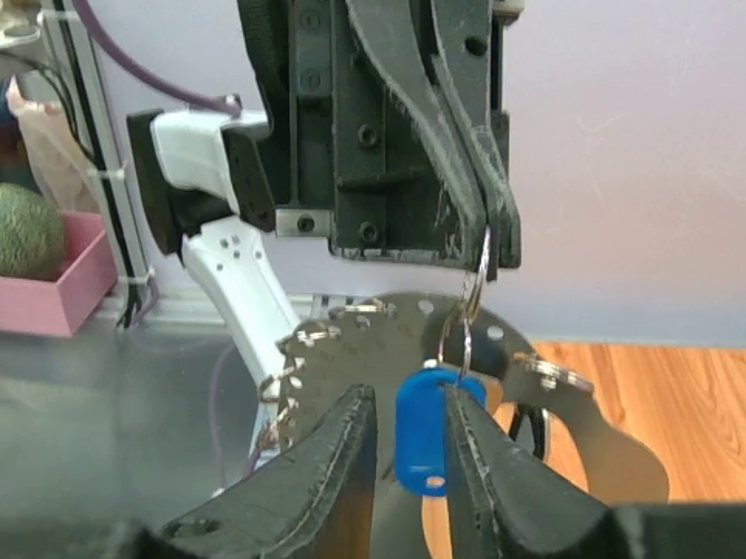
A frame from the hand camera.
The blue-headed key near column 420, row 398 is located 9 millimeters from the end effector's fingertips.
